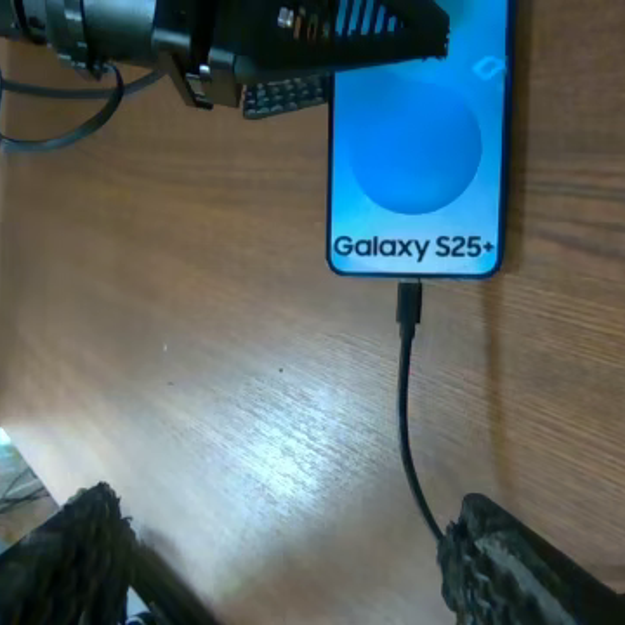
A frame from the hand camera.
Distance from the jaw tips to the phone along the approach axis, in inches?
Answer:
7.2
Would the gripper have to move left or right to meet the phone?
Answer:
right
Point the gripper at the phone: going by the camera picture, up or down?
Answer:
up
